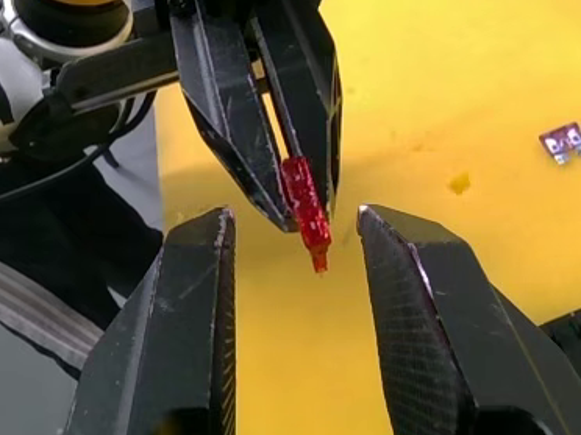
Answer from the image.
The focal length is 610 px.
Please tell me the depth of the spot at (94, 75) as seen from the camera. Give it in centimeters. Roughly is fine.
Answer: 17 cm
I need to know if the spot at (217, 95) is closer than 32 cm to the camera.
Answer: yes
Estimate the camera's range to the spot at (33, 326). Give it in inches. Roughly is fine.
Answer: 36 in
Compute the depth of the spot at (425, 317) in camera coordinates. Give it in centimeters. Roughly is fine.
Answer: 7 cm
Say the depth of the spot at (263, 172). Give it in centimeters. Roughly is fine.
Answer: 12 cm
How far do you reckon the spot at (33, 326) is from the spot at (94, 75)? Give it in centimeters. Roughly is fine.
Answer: 86 cm
